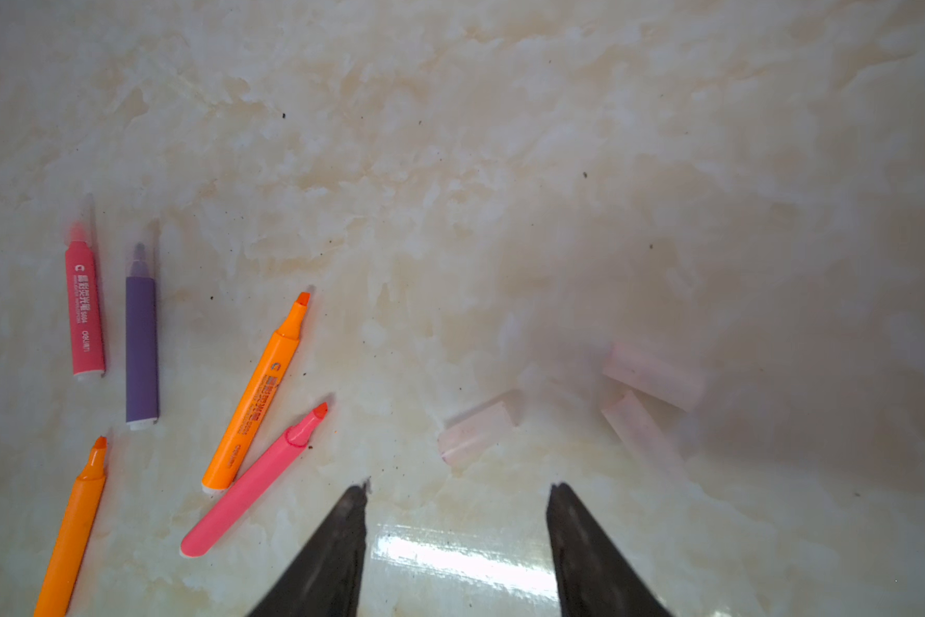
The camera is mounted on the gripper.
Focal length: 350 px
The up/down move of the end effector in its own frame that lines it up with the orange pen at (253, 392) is 4 centimetres down.
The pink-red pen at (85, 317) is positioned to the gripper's left.
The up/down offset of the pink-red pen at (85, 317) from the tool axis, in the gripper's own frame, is 4 centimetres down.
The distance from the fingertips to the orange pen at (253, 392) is 16 centimetres.
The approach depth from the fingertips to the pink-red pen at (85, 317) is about 17 centimetres.
